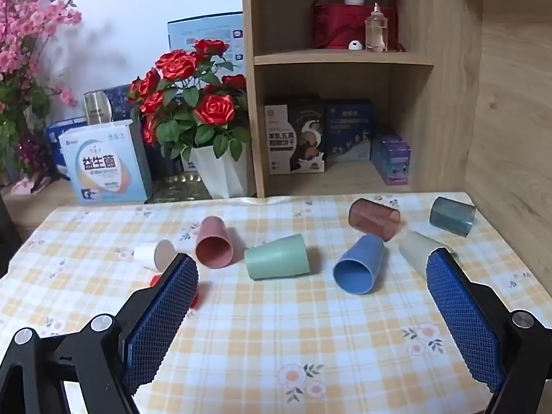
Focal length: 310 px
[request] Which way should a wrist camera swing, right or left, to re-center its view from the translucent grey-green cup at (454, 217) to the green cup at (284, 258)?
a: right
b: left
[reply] b
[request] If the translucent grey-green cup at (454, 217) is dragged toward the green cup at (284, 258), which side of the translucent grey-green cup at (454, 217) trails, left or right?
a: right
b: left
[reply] a
